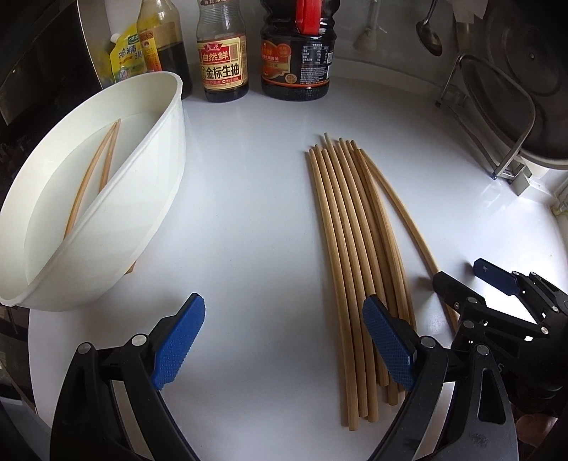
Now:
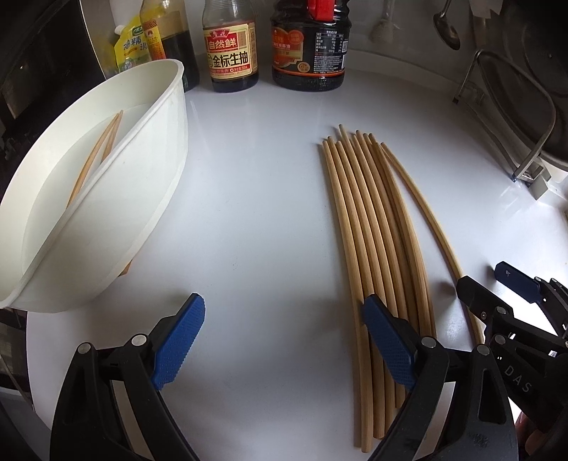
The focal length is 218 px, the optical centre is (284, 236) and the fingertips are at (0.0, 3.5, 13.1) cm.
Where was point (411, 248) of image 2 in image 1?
[389, 247]
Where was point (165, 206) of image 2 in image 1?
[167, 211]
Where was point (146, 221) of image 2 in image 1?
[151, 225]
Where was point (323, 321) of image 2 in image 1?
[310, 316]
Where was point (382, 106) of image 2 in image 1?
[365, 113]
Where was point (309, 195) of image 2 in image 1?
[297, 200]
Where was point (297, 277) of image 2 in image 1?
[287, 276]
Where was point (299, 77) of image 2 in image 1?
[286, 88]
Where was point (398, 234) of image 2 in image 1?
[377, 234]
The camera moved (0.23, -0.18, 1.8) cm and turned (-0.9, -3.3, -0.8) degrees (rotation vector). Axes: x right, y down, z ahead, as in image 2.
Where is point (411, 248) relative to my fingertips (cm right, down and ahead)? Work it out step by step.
Match in image 1: (389, 247)
Lens distortion: too large to triangulate
Estimated depth ≈ 12.9 cm
Right of the camera ≈ 8.6 cm
Down from the camera ≈ 0.8 cm
Offset = (right, down, depth) - fingertips = (8.6, 0.8, 12.9) - (0.0, 3.5, 13.1) = (8.6, -2.7, -0.2) cm
If I closed now, would that point be between the fingertips? no
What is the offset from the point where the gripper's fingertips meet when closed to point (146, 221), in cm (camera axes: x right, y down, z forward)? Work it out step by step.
Match in image 1: (151, 225)
Lens distortion: large, but it mostly cancels out here
Without the rotation = (151, 225) rotated by (0.9, 3.3, 0.8) degrees = (168, 220)
Disparity in x = 168 - 146 = 22 px
Pixels from centre = 168 - 284 = -116 px
Depth = (focal length × move right - pixels from centre × move ahead) / disparity = (218 × 0.23 - (-116) × 1.8) / 22 = (50.14 - (-208.8)) / 22 = 258.94 / 22 = 11.8 cm
Right of the camera ≈ -8.7 cm
Down from the camera ≈ -1.0 cm
Offset = (right, down, depth) - fingertips = (-8.7, -1.0, 11.8) - (0.0, 3.5, 13.1) = (-8.7, -4.5, -1.3) cm
If I closed now, would that point be between the fingertips? no
